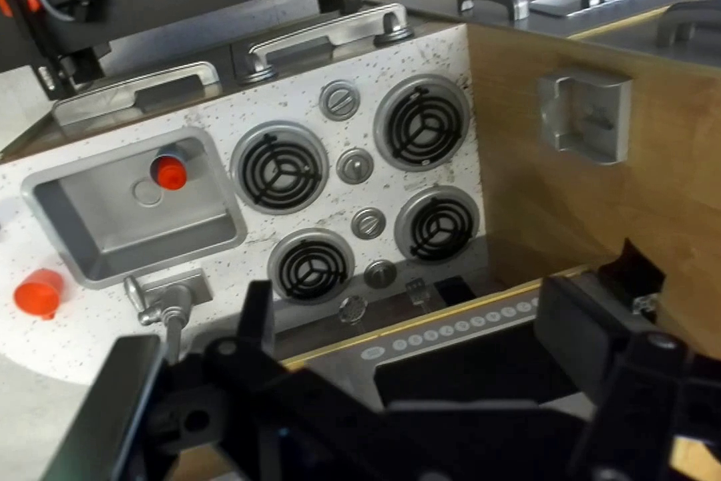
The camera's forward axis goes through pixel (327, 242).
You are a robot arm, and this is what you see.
Assuming the axes x right, y down, z forward, what is the location of the bottle in cm relative to the camera? (-19.1, -8.4, 60.8)
